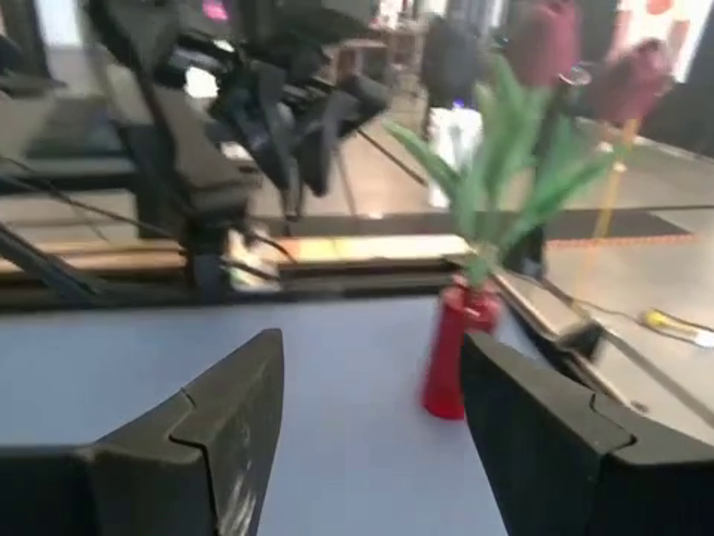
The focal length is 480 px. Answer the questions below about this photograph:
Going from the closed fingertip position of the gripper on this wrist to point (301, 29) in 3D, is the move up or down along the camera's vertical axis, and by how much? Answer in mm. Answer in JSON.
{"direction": "up", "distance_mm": 184}

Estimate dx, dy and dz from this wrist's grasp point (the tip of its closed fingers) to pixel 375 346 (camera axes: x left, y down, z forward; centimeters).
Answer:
(-1.6, 6.7, 42.1)

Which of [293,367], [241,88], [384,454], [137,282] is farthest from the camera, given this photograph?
[137,282]

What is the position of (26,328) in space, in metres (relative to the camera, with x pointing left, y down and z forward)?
(0.356, 0.065, 0.490)

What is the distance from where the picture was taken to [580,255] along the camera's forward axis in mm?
3107

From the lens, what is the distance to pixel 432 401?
44.8 centimetres

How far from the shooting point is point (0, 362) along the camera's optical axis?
44.0cm

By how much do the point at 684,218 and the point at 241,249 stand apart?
14.238 ft

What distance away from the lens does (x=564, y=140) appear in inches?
12.79

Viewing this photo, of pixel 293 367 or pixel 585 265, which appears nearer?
pixel 293 367

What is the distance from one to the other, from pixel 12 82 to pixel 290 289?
12.105ft

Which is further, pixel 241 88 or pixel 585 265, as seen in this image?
pixel 585 265

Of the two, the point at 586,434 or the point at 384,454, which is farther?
the point at 384,454

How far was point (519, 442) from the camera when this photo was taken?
0.078m

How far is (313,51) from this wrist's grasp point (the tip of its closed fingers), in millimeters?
281

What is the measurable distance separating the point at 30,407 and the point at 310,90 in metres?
0.359

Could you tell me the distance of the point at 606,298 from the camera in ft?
8.608

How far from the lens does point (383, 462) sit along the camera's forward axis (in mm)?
396

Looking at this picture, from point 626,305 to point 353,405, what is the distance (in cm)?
256.0

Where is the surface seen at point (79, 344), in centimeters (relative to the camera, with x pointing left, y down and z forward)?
(28.8, 8.0, 47.7)

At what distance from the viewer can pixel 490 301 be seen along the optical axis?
0.404 m

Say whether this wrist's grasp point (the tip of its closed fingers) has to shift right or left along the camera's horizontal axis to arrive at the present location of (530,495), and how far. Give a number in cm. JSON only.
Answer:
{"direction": "right", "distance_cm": 2.3}

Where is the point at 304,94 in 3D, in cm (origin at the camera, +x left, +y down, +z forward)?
(3.8, -12.3, 33.8)

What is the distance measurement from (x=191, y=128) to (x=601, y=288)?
2.696m

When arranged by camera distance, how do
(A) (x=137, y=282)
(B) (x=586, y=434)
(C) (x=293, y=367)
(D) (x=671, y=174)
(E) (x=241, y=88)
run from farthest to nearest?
(D) (x=671, y=174)
(A) (x=137, y=282)
(C) (x=293, y=367)
(E) (x=241, y=88)
(B) (x=586, y=434)

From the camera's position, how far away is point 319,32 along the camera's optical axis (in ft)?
1.083

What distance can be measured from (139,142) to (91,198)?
0.132 m
